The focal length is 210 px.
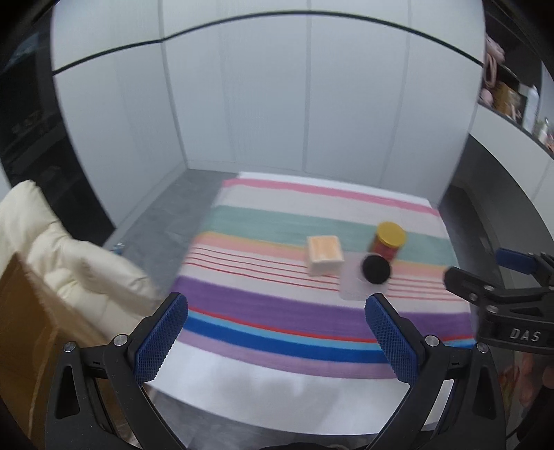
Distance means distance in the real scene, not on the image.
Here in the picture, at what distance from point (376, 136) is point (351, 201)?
2.353 ft

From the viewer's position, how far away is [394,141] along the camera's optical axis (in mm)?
912

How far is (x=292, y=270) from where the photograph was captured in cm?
35.3

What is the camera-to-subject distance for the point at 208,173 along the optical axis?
4.644ft

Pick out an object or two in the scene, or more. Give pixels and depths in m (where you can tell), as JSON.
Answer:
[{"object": "cardboard box", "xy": [24, 332]}, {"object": "disc", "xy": [376, 269], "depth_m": 0.306}]

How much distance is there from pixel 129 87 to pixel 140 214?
0.78 meters

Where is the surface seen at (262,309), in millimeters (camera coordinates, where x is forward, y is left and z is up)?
(306, 19, -114)

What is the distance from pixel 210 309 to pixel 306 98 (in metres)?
1.03

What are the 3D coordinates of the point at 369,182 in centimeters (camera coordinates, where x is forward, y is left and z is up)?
(114.7, -55.9, 30.7)

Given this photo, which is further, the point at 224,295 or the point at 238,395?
the point at 224,295

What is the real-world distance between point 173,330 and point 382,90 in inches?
44.45

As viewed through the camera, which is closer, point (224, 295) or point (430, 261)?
point (224, 295)

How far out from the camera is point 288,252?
1.243 ft

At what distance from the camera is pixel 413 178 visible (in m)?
1.01

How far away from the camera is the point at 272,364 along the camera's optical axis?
0.817 feet

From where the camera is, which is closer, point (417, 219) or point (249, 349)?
point (249, 349)

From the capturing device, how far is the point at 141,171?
1.05 meters

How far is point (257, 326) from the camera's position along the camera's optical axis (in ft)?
0.94
